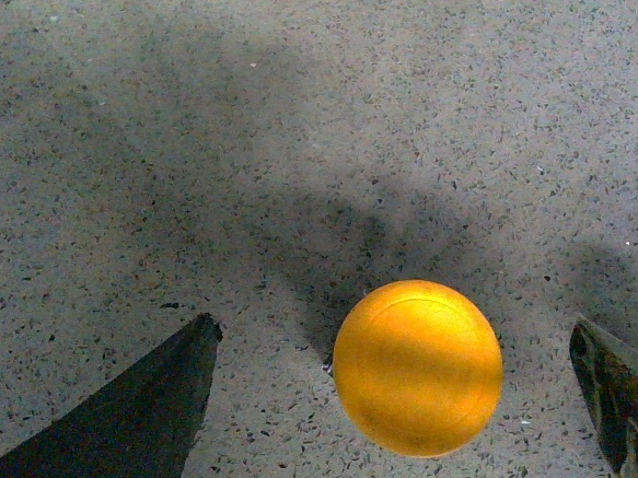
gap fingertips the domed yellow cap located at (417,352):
0.011 m
